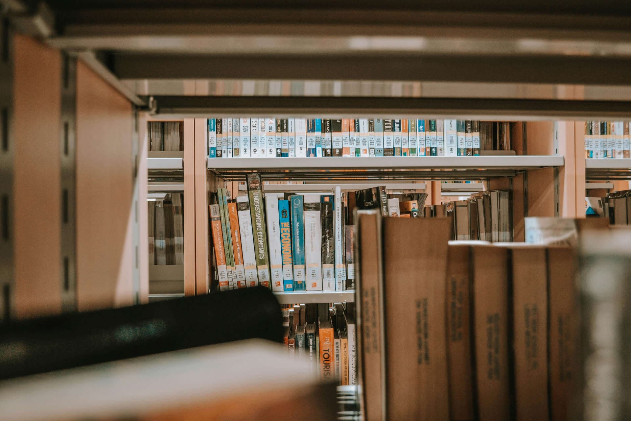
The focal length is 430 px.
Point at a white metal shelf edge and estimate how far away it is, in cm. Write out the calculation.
Position in the image: (384, 163)
Opposite edges: (207, 163), (563, 160)
Size in pixels = √((563 − 207)² + (163 − 160)²) = 356 px
True size ≈ 84.6 cm
Distance from the camera = focal length × true size ÷ size in pixels = 430 × 84.6 ÷ 356 = 102.2 cm
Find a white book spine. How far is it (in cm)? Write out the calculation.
Position in the image: (339, 241)
Opposite edges: (337, 185), (340, 290)
Size in pixels = √((340 − 337)² + (290 − 185)²) = 105 px
True size ≈ 26.4 cm
Distance from the camera = focal length × true size ÷ size in pixels = 430 × 26.4 ÷ 105 = 108.1 cm
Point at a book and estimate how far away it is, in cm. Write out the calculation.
Position in the image: (259, 227)
Opposite edges: (252, 173), (266, 286)
Size in pixels = √((266 − 252)² + (286 − 173)²) = 114 px
True size ≈ 28.1 cm
Distance from the camera = focal length × true size ÷ size in pixels = 430 × 28.1 ÷ 114 = 106.0 cm
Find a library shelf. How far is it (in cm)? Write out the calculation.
Position in the image: (379, 168)
Opposite edges: (210, 168), (561, 165)
Size in pixels = √((561 − 210)² + (168 − 165)²) = 351 px
True size ≈ 85.8 cm
Distance from the camera = focal length × true size ÷ size in pixels = 430 × 85.8 ÷ 351 = 105.1 cm
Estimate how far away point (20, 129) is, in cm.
39.2
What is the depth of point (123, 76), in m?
0.49
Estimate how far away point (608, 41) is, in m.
0.42
